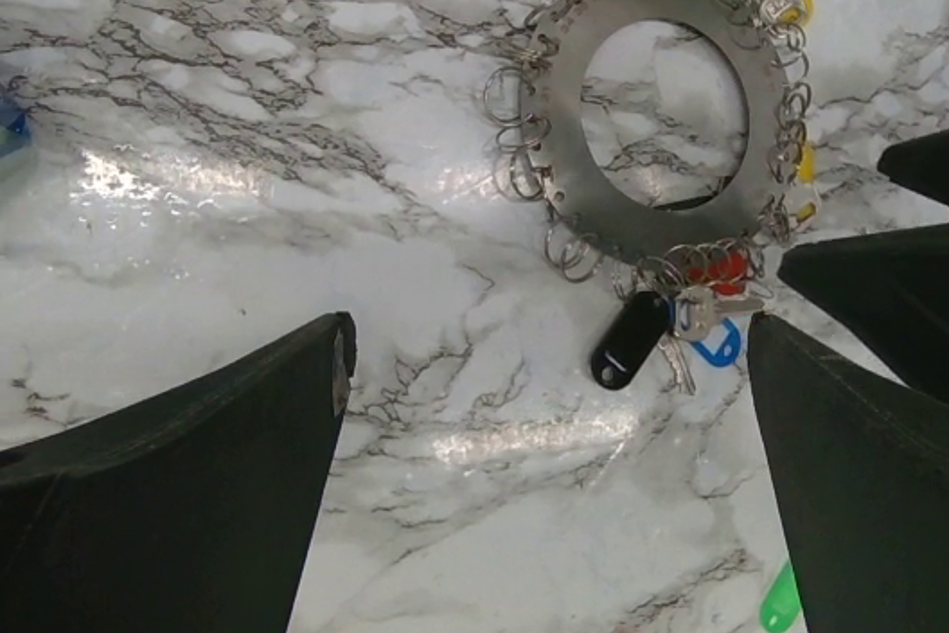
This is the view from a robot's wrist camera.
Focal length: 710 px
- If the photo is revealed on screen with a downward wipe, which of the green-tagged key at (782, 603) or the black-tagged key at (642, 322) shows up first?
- the black-tagged key
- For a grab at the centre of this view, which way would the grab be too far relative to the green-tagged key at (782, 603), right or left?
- left
